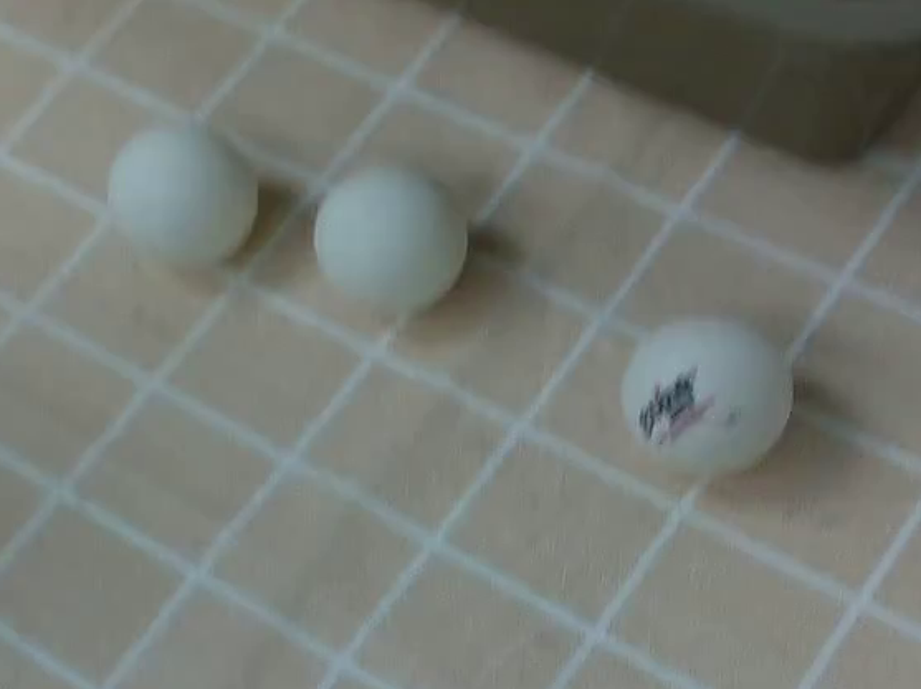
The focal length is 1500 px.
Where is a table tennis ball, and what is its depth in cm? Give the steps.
Position in the image: (392, 237)
Opposite edges: (325, 201), (457, 277)
Size in the image = √((457 − 325)² + (277 − 201)²) = 152 px
Physical size ≈ 3.9 cm
Depth = focal length × physical size / size in the image = 1500 × 3.9 / 152 = 38.5 cm
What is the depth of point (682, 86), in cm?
40.2
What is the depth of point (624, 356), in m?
0.390
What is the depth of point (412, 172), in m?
0.384
